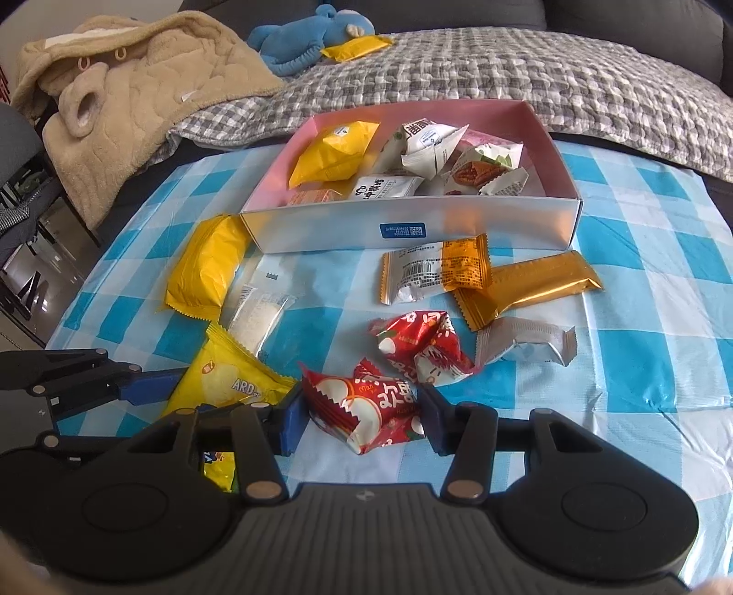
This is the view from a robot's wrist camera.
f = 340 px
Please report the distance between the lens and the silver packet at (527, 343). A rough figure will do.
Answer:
Seen from the camera, the silver packet at (527, 343) lies at a depth of 16 cm.
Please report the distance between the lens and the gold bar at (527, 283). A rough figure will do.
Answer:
Seen from the camera, the gold bar at (527, 283) lies at a depth of 19 cm.
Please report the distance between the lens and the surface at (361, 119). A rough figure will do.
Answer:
Seen from the camera, the surface at (361, 119) lies at a depth of 35 cm.
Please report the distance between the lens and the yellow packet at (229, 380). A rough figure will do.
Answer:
Seen from the camera, the yellow packet at (229, 380) lies at a depth of 18 cm.
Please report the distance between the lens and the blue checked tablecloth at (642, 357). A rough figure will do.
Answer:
Seen from the camera, the blue checked tablecloth at (642, 357) lies at a depth of 15 cm.
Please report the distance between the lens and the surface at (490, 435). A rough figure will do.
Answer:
Seen from the camera, the surface at (490, 435) lies at a depth of 8 cm.
